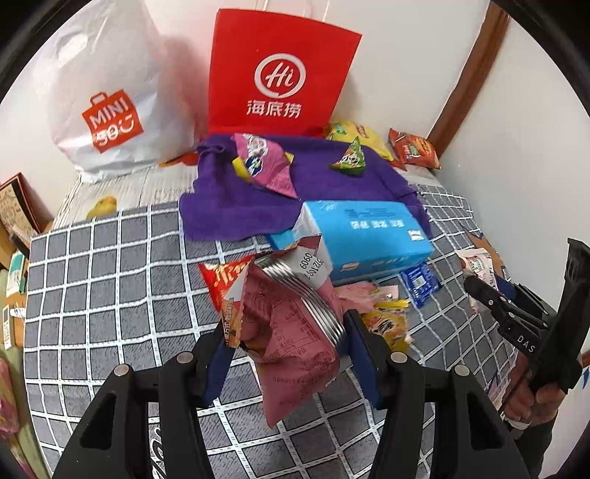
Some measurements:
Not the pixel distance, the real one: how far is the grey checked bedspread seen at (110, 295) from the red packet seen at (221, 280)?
131 millimeters

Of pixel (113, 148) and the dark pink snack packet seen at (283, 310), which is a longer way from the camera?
pixel (113, 148)

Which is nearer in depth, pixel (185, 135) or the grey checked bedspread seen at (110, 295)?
the grey checked bedspread seen at (110, 295)

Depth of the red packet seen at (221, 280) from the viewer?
203 millimeters

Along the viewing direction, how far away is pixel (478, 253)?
188 millimeters

